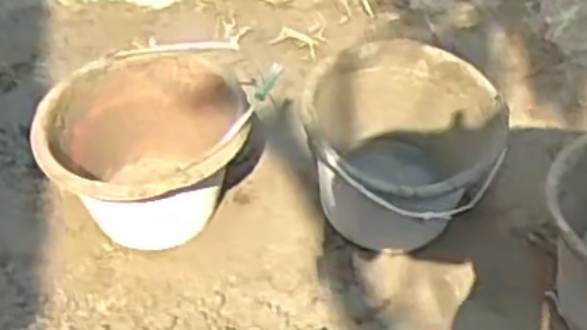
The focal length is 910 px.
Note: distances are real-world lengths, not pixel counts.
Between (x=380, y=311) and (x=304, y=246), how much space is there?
0.164 m

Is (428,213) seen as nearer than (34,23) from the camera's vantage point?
Yes

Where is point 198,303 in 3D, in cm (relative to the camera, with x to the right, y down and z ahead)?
(-13.8, 20.1, 132.9)

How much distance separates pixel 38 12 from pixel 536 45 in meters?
1.050

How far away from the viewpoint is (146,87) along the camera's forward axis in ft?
4.738

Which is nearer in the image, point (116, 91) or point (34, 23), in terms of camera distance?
point (116, 91)

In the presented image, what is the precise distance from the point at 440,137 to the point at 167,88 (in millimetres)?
437

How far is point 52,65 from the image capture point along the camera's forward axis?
1.772m

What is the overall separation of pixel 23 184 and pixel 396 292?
66.9cm

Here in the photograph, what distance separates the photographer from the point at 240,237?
142.2cm

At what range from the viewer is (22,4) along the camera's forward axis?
2.003 metres

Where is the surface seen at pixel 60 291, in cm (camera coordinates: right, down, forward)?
(-35.2, 19.0, 138.0)

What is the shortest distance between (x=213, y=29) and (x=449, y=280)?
2.866ft

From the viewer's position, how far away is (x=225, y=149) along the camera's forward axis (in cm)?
126.7

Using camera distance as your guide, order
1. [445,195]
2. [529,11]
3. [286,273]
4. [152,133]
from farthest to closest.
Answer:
[529,11], [152,133], [286,273], [445,195]

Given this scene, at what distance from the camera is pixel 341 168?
1.189 meters

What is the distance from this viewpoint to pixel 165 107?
148.5cm

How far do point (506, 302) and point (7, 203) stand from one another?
0.825 m

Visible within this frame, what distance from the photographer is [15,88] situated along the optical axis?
69.15 inches

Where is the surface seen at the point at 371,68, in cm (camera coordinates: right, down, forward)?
(11.8, -14.7, 138.2)

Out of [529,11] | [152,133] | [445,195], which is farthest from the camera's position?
[529,11]

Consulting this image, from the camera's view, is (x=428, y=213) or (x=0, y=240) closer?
(x=428, y=213)

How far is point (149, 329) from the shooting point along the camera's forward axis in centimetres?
131.0
